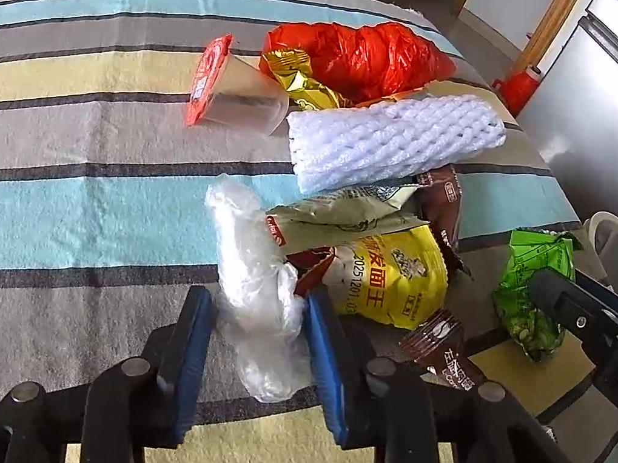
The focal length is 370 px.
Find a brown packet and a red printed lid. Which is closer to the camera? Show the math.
Brown packet: at (434, 345), depth ≈ 12.0 cm
Red printed lid: at (215, 55), depth ≈ 15.7 cm
Comparison: 12.0 < 15.7
Answer: brown packet
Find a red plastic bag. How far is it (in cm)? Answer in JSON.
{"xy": [367, 63], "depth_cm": 19.7}
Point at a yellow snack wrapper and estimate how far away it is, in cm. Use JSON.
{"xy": [390, 279], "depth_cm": 12.7}
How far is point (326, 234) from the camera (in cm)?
13.6
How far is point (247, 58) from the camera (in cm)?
23.1
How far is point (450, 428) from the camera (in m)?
0.063
